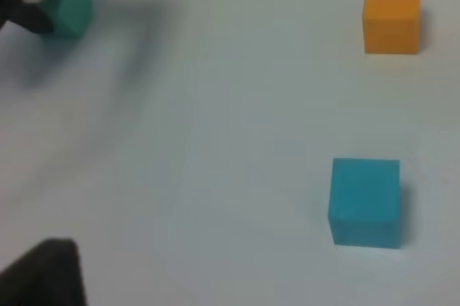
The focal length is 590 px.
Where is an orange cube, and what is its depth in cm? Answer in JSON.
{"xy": [392, 16], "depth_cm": 43.3}
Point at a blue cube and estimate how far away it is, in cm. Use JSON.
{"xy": [363, 201], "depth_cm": 35.3}
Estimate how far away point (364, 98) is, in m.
0.446
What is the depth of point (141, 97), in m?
0.489
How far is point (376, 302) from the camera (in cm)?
35.3
